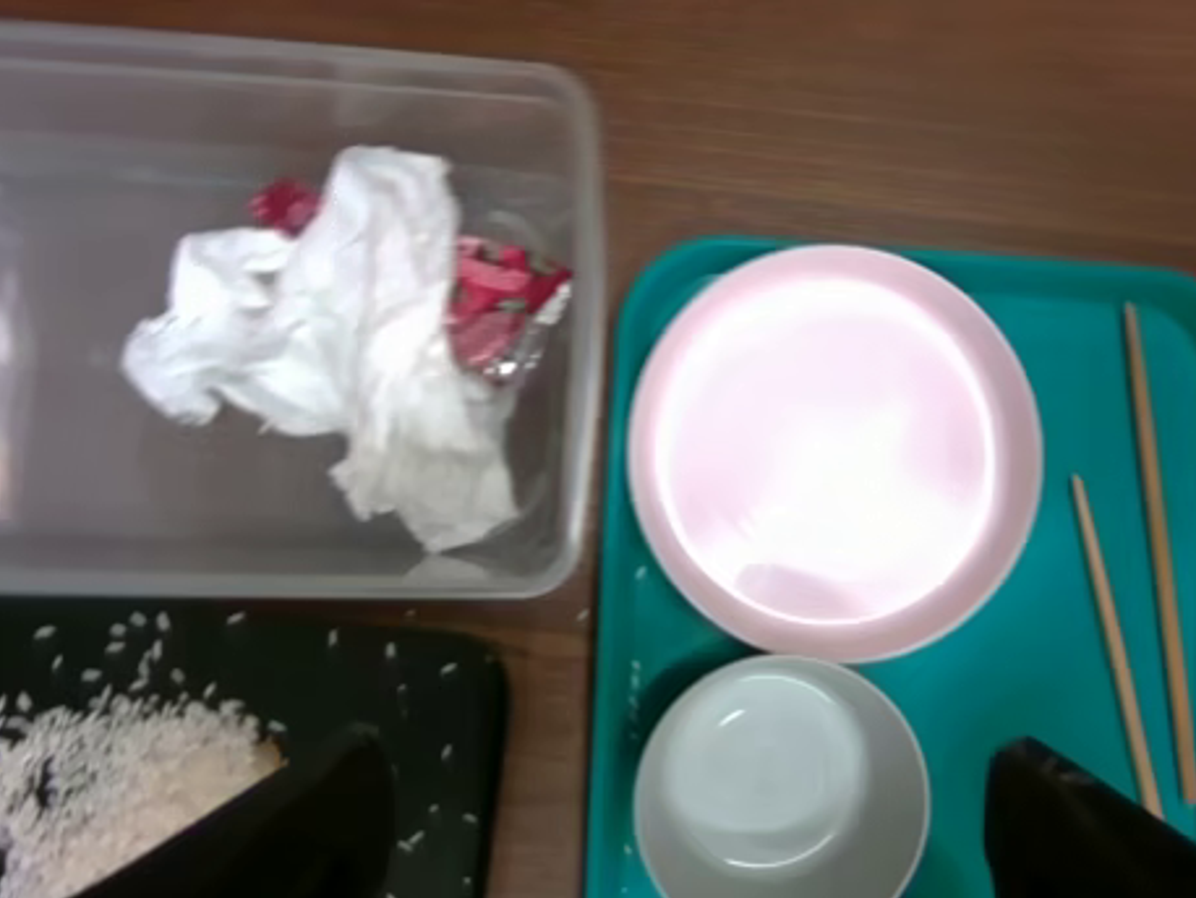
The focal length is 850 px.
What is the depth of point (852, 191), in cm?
40.9
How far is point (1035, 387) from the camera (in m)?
0.41
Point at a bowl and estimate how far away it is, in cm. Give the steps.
Position in the image: (782, 784)
Edges: (635, 797), (928, 797)
Apparent size = 928 - 635 = 293 px
True size ≈ 12.1 cm
Distance = focal length * true size / apparent size = 850 * 12.1 / 293 = 35.1 cm
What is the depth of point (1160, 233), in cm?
42.2
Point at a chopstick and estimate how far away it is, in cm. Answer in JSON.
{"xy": [1085, 507], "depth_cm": 40.5}
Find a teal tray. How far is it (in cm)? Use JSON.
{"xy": [1009, 680], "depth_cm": 39.8}
